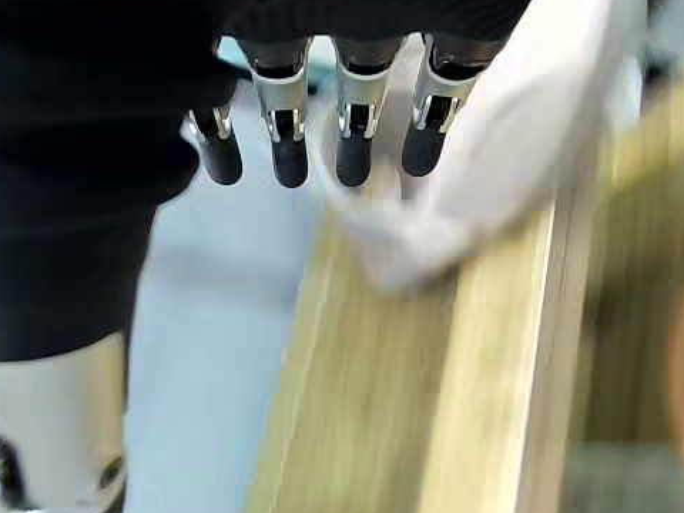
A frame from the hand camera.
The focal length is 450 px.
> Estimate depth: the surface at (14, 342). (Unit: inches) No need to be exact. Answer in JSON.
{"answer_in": 2}
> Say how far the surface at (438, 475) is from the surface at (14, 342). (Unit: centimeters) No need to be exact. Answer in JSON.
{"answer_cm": 18}
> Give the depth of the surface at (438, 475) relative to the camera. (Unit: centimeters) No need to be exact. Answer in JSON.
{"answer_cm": 20}
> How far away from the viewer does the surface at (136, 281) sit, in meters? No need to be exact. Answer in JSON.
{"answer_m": 0.07}
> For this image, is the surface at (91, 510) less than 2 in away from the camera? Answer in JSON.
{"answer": false}
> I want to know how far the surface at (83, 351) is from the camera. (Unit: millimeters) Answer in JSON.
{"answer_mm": 63}
